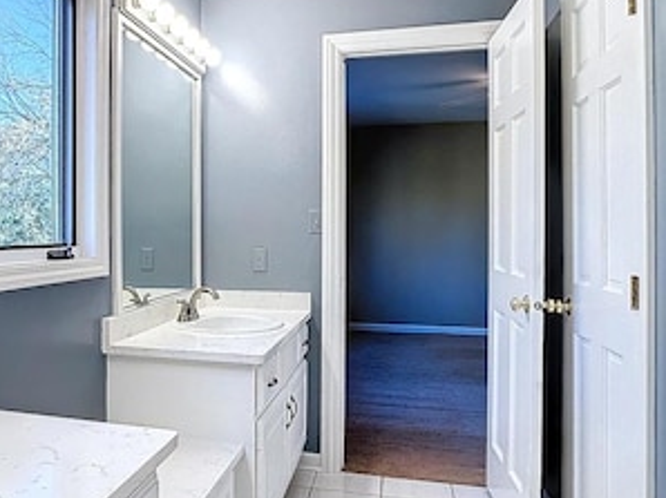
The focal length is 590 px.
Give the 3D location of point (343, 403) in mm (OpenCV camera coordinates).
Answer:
(10, 726, 2921)

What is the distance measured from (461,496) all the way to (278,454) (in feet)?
3.23

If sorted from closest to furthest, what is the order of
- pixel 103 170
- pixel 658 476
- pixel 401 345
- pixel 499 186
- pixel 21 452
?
1. pixel 21 452
2. pixel 658 476
3. pixel 103 170
4. pixel 499 186
5. pixel 401 345

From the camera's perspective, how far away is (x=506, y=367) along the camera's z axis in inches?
100

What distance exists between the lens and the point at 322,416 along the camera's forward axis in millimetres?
2903

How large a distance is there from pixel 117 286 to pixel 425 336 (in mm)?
5027

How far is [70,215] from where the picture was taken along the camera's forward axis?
6.05 ft

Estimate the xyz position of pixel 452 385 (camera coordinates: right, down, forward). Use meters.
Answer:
(0.81, 0.99, 4.65)

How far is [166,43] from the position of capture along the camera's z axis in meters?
2.36

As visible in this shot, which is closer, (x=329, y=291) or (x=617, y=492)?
(x=617, y=492)

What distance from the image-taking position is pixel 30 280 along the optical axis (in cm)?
148

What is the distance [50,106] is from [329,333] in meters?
1.65

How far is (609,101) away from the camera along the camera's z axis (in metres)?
1.82

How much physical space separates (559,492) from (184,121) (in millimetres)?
2153

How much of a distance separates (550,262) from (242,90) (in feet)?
5.17

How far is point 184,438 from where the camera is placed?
189 centimetres

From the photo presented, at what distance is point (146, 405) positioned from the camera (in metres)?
1.94

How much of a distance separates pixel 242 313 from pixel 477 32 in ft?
5.49

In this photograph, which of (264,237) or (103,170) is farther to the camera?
(264,237)

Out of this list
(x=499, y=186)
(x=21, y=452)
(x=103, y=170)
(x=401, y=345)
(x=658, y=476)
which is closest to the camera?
(x=21, y=452)

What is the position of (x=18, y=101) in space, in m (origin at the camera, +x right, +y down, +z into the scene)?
(-0.91, -0.42, 1.55)

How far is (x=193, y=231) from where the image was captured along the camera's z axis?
9.11ft

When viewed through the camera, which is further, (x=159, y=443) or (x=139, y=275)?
(x=139, y=275)
